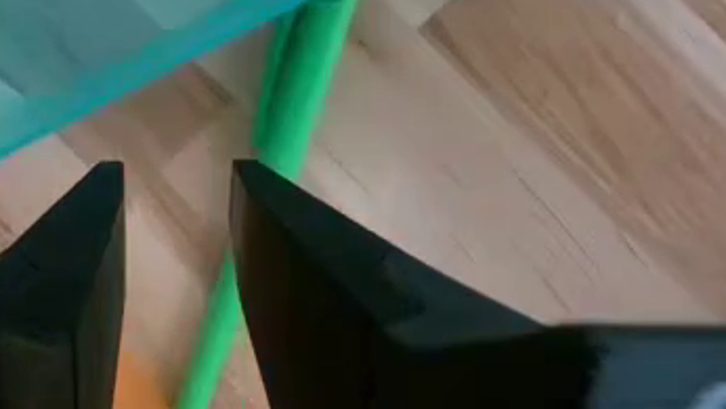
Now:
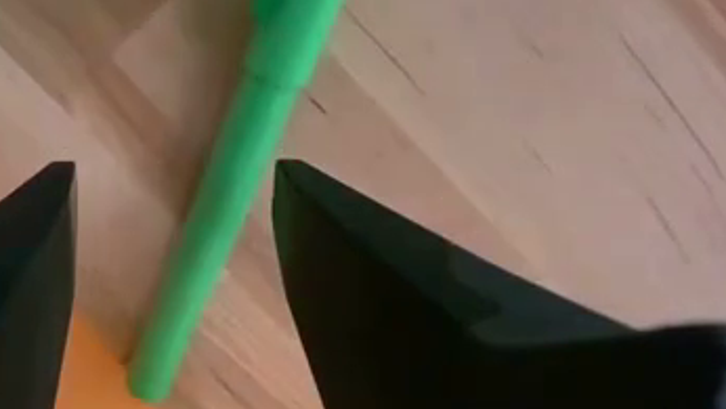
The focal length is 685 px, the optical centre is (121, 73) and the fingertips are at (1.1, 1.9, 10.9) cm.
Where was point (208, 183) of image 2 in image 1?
[227, 263]
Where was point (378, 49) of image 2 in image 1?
[340, 168]
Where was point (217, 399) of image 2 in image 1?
out of view
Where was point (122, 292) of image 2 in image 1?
[170, 351]
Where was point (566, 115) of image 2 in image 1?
[477, 218]
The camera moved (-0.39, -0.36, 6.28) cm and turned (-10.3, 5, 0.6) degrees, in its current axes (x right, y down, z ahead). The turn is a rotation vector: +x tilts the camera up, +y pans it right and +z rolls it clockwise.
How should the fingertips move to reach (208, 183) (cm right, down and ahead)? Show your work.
In image 1: (227, 263)
Lens distortion: small
Corrected for the turn = (227, 263) rotated by (10.3, -5, -0.6) degrees = (165, 133)
Disparity in y = 133 - 183 = -50 px
Pixels from centre = 133 - 73 = 60 px
Depth = (focal length · move down - pixels from centre · move ahead) / disparity = (685 · (-0.36) - 60 · 6.28) / (-50) = (-246.6 - 376.8) / (-50) = -623.4 / (-50) = 12.5 cm
Right of the camera = (x - centre x) · depth / focal length = (208 - 121) · 12.5 / 685 = 1.6 cm
Down from the camera = (y - centre y) · depth / focal length = (183 - 73) · 12.5 / 685 = 2.0 cm
Offset = (right, down, depth) - fingertips = (1.6, 2.0, 12.5) - (1.1, 1.9, 10.9) = (0.5, 0.1, 1.6) cm
Between the fingers? maybe
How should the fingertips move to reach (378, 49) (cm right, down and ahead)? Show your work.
In image 1: (340, 168)
Lens distortion: small
Corrected for the turn = (340, 168) rotated by (10.3, -5, -0.6) degrees = (274, 41)
Disparity in x = 274 - 378 = -104 px
Pixels from centre = 274 - 121 = 153 px
Depth = (focal length · move right - pixels from centre · move ahead) / disparity = (685 · (-0.39) - 153 · 6.28) / (-104) = (-267.15 - 960.84) / (-104) = -1227.99 / (-104) = 11.8 cm
Right of the camera = (x - centre x) · depth / focal length = (378 - 121) · 11.8 / 685 = 4.4 cm
Down from the camera = (y - centre y) · depth / focal length = (49 - 73) · 11.8 / 685 = -0.4 cm
Offset = (right, down, depth) - fingertips = (4.4, -0.4, 11.8) - (1.1, 1.9, 10.9) = (3.3, -2.3, 0.9) cm
Between the fingers? no
